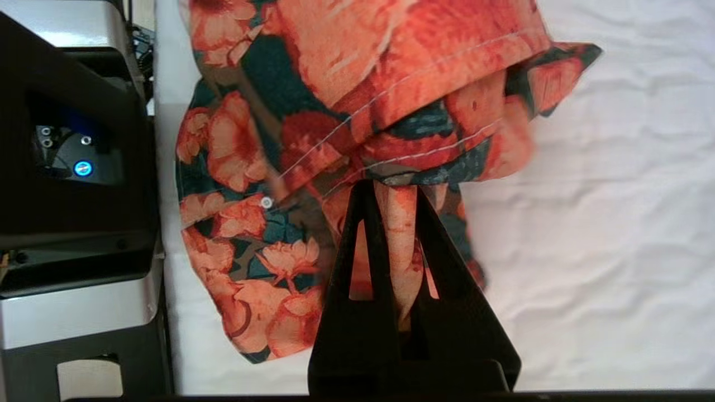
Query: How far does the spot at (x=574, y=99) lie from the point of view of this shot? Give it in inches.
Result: 15.2 inches
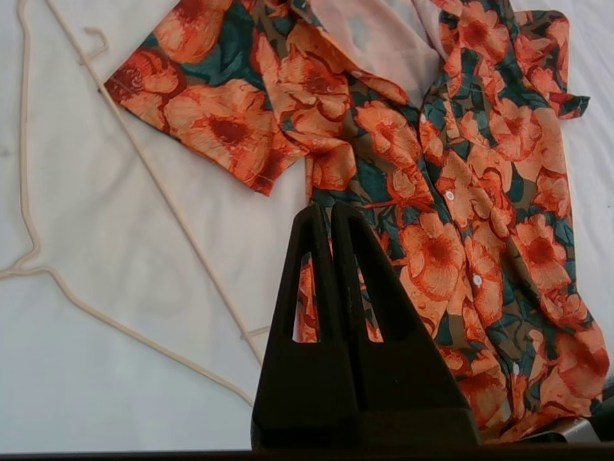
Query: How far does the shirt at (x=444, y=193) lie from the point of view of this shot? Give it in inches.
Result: 19.7 inches
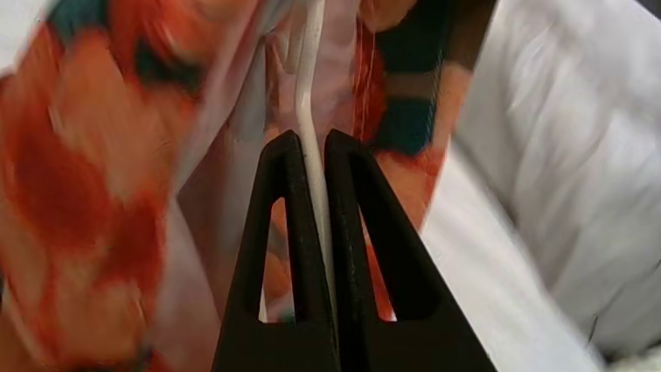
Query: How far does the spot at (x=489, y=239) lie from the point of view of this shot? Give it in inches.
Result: 26.2 inches
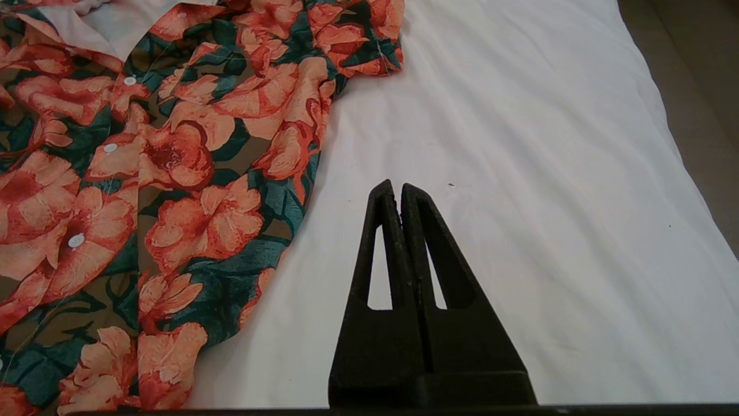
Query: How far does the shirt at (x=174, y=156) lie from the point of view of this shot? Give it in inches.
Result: 14.1 inches
